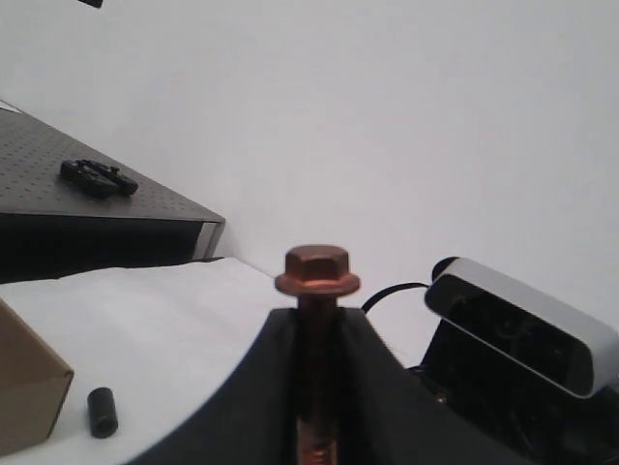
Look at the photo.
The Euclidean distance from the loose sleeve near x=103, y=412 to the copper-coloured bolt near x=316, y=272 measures 29.9 cm.
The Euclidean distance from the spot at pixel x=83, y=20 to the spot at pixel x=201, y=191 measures 49.1 cm.
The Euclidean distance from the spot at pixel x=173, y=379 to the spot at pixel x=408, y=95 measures 55.6 cm.
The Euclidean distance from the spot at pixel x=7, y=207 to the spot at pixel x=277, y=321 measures 51.2 cm.
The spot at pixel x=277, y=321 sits 10.6 cm from the camera.
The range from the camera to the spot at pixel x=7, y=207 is 51.0 cm.
